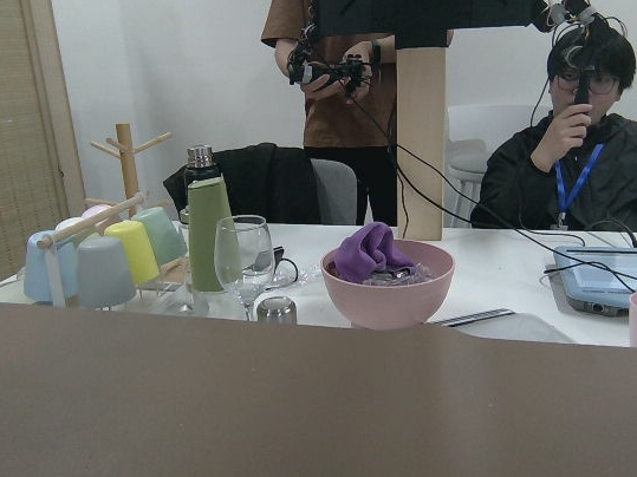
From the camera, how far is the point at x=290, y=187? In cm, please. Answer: approx. 139.5cm
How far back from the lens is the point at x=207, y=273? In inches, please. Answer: approx. 29.4in
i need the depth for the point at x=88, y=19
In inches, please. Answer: approx. 100.7in
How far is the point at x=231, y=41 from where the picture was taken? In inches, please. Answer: approx. 98.0in
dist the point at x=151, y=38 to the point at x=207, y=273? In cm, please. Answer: approx. 213.4cm
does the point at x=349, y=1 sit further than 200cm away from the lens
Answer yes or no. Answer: no
